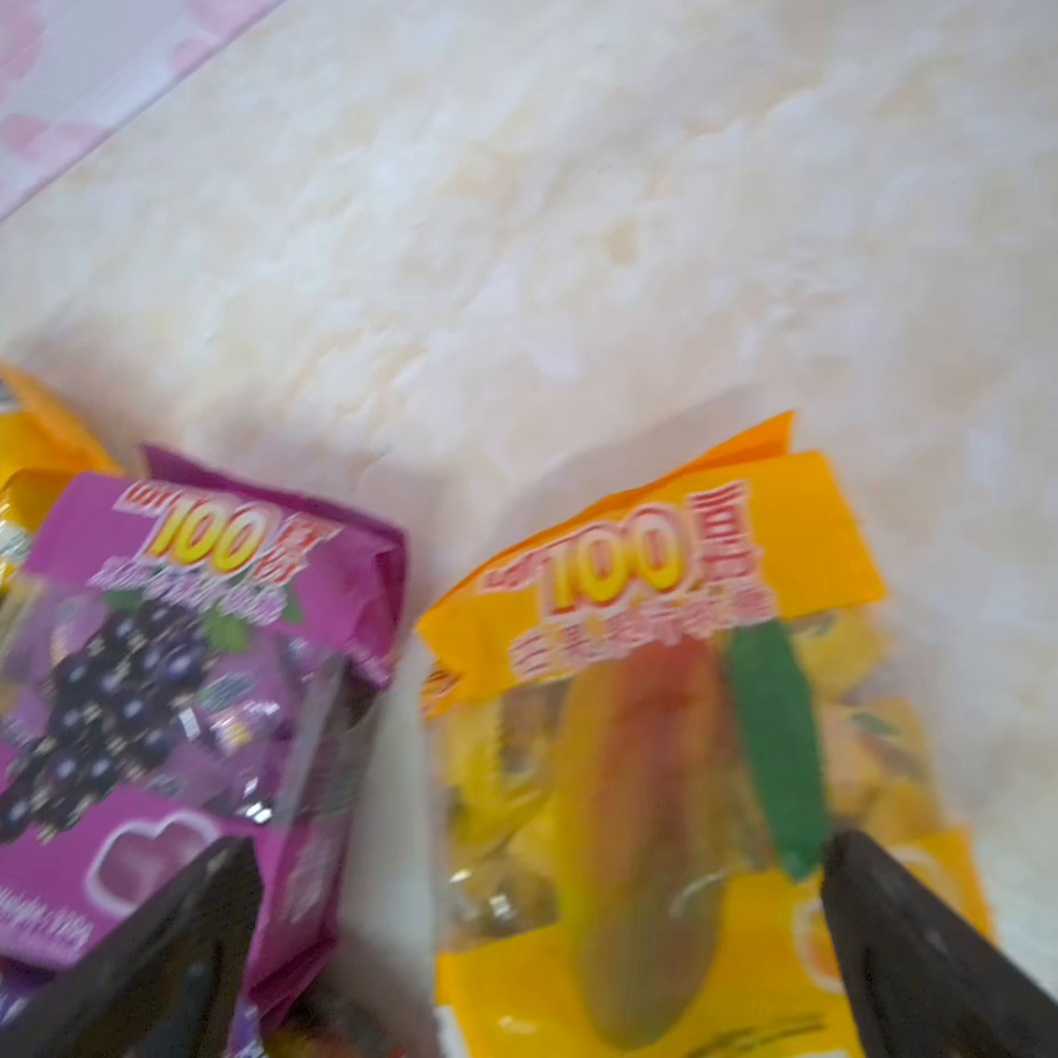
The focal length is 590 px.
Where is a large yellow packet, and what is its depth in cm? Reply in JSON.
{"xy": [673, 718], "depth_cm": 14.1}
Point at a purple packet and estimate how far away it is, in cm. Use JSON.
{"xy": [173, 677], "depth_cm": 18.3}
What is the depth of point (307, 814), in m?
0.178
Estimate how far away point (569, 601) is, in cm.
15.6
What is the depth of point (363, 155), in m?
0.295
